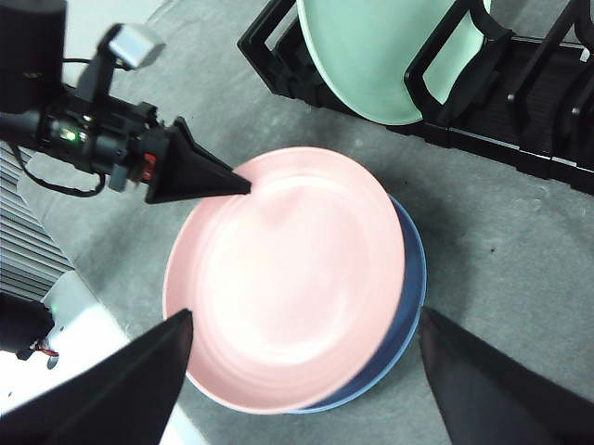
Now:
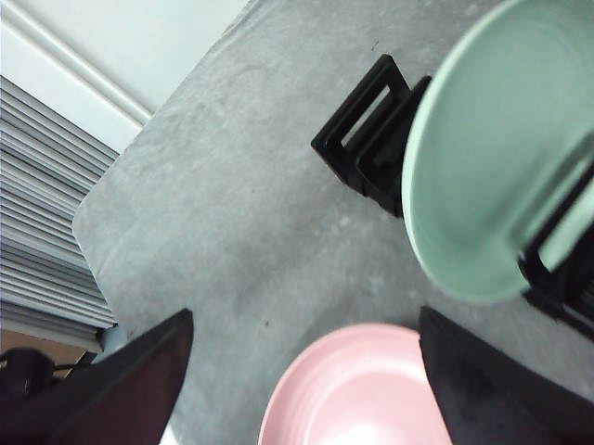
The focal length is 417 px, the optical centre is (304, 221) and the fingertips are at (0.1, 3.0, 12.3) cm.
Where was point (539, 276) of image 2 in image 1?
[427, 103]
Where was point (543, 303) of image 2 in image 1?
[435, 134]
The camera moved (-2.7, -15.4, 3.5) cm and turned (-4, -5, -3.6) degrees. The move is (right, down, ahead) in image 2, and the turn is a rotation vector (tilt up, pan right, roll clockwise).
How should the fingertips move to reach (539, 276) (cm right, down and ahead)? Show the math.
In image 1: (427, 103)
Lens distortion: small
Without the rotation = (427, 103) rotated by (4, 5, 3.6) degrees = (480, 76)
Parallax in y = 76 − 276 = -200 px
Pixels from centre = 76 − 221 = -145 px
Depth = (focal length × move down − pixels from centre × move ahead) / parallax = (417 × (-15.4) − (-145) × 3.5) / (-200) = (-6421.8 − (-507.5)) / (-200) = -5914.3 / (-200) = 29.6 cm
Right of the camera ≈ 16.5 cm
Down from the camera ≈ 3.9 cm
From the fingertips = (right, down, depth) − fingertips = (16.5, 3.9, 29.6) − (0.1, 3.0, 12.3) = (16.4, 0.9, 17.3) cm
Between the fingers? no
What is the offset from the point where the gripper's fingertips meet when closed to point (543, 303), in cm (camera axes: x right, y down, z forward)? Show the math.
In image 1: (435, 134)
Lens distortion: small
Without the rotation = (435, 134) rotated by (4, 5, 3.6) degrees = (485, 110)
Parallax in y = 110 − 303 = -193 px
Pixels from centre = 110 − 221 = -111 px
Depth = (focal length × move down − pixels from centre × move ahead) / parallax = (417 × (-15.4) − (-111) × 3.5) / (-193) = (-6421.8 − (-388.5)) / (-193) = -6033.3 / (-193) = 31.3 cm
Right of the camera ≈ 17.8 cm
Down from the camera ≈ 6.1 cm
From the fingertips = (right, down, depth) − fingertips = (17.8, 6.1, 31.3) − (0.1, 3.0, 12.3) = (17.7, 3.1, 19.0) cm
Between the fingers? no
